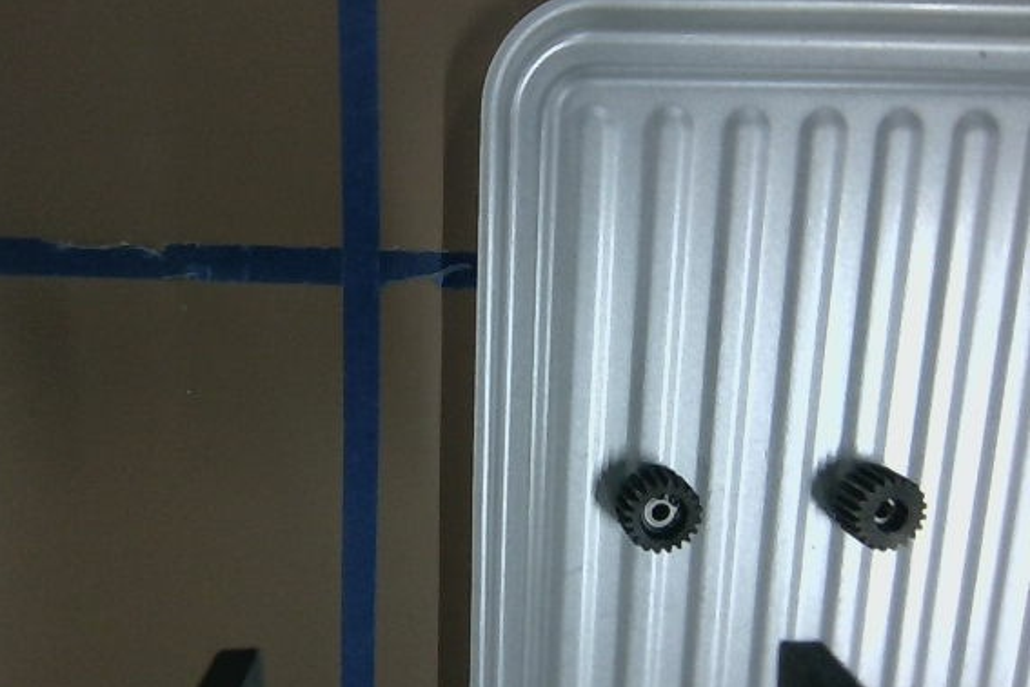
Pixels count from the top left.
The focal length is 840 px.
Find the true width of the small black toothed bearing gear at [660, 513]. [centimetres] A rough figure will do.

About 2 centimetres

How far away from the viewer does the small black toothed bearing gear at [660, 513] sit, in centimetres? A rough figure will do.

About 23 centimetres

